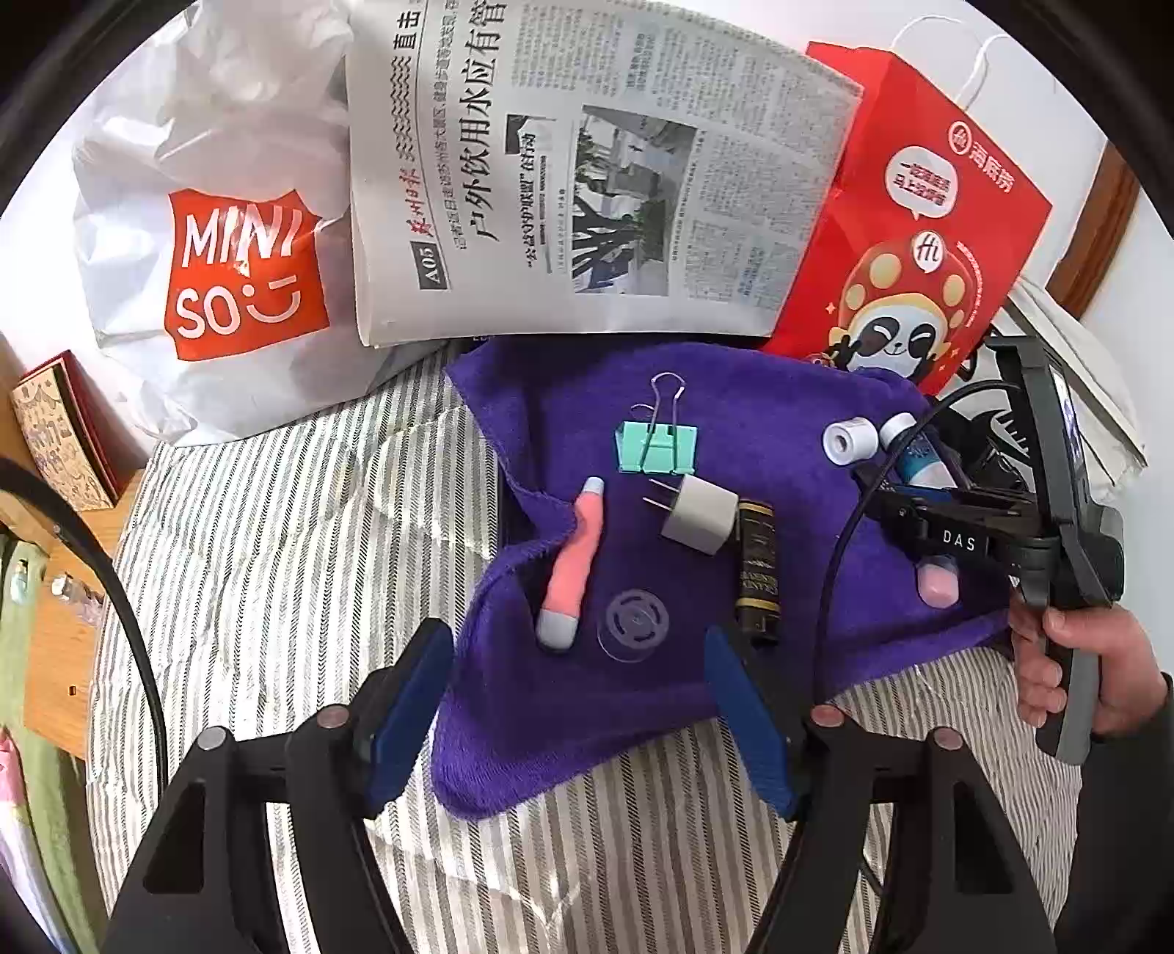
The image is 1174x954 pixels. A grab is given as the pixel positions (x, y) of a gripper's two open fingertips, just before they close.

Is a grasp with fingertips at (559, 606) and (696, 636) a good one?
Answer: No

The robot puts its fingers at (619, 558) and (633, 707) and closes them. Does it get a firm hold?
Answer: Yes

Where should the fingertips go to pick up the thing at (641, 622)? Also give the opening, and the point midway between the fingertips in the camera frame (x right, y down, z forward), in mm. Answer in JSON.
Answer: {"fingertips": [[585, 595], [674, 664]], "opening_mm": 49, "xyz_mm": [22, 52, 187]}

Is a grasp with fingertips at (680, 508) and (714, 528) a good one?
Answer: No

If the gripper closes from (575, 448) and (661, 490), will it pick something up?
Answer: No

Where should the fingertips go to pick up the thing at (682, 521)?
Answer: [[655, 494], [739, 542]]

